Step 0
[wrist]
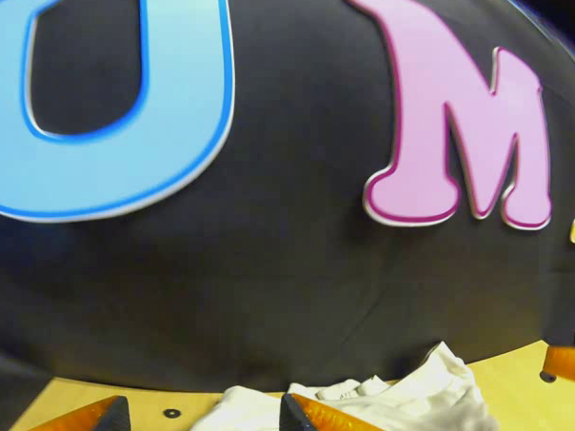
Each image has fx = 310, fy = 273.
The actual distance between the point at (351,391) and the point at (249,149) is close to 16.2 inches.
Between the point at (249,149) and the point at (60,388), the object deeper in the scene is the point at (60,388).
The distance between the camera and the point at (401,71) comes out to 10.0 inches.
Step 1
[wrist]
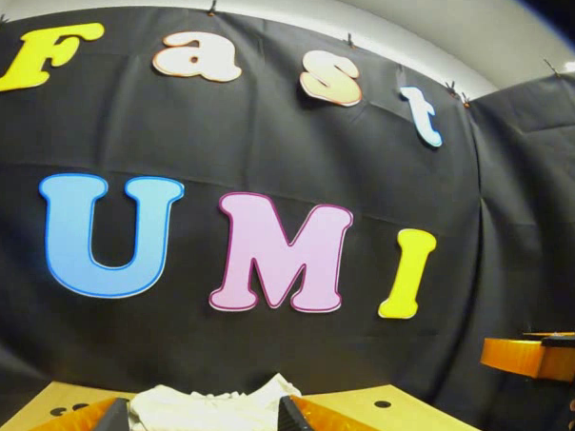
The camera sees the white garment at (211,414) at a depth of 22.6 inches.
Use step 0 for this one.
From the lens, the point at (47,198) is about 8.6 inches away.
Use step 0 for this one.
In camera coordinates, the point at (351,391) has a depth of 15.5 inches.
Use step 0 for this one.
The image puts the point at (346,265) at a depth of 12.2 inches.
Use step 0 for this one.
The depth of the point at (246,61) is 9.2 inches.
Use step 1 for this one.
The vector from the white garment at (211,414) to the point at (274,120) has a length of 34.5 inches.
